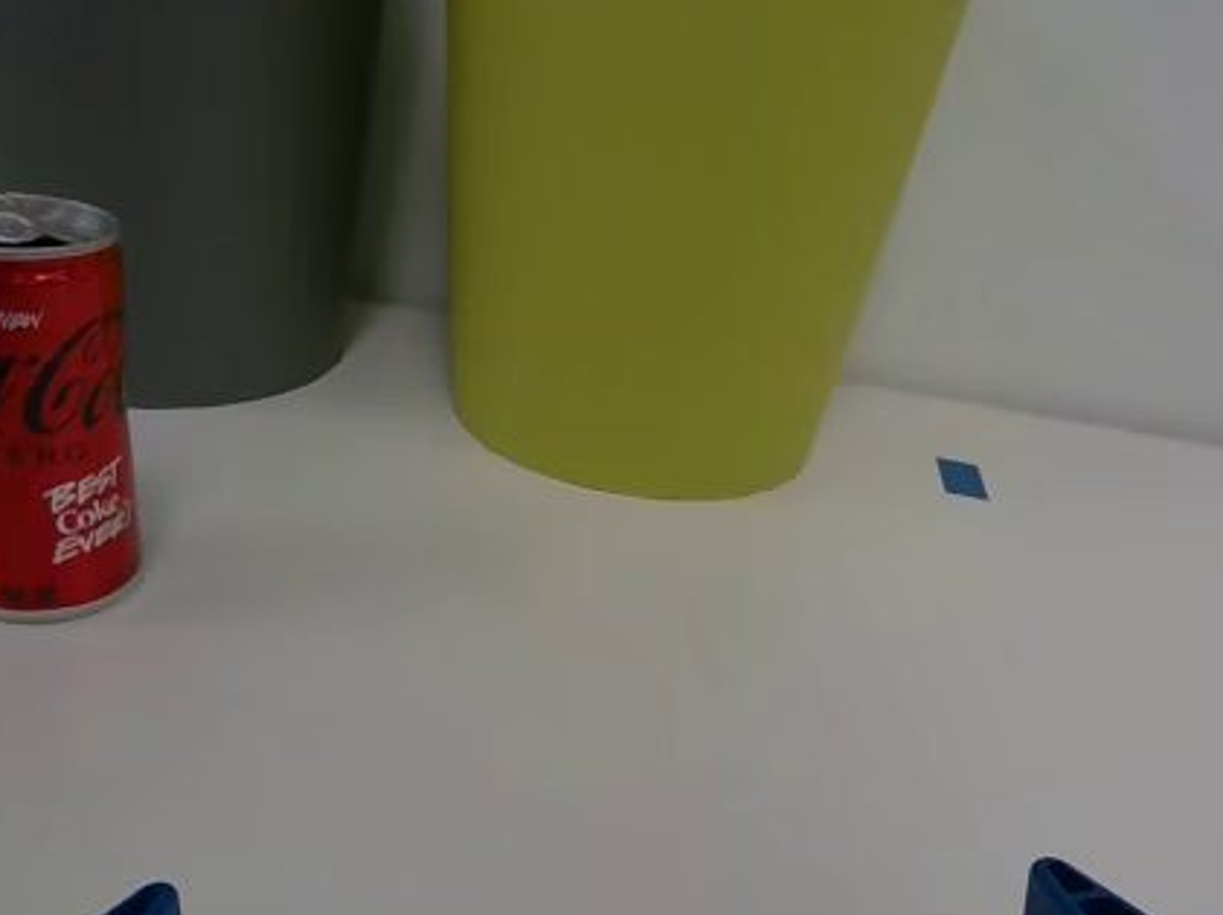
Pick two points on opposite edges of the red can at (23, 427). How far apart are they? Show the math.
Actual size ≈ 11.1 cm
Edges: (8, 194), (36, 615)
Size in the image = √((36 - 8)² + (615 - 194)²) = 422 px
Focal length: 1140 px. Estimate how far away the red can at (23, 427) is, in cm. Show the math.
Distance from the camera = focal length × actual size / size in the image = 1140 × 11.1 / 422 = 30.0 cm
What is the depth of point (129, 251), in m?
0.409
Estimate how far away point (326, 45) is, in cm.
40.8
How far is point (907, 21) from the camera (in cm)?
36.2
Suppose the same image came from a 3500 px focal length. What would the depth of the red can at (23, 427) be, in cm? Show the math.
Distance from the camera = focal length × actual size / size in the image = 3500 × 11.1 / 422 = 92.1 cm
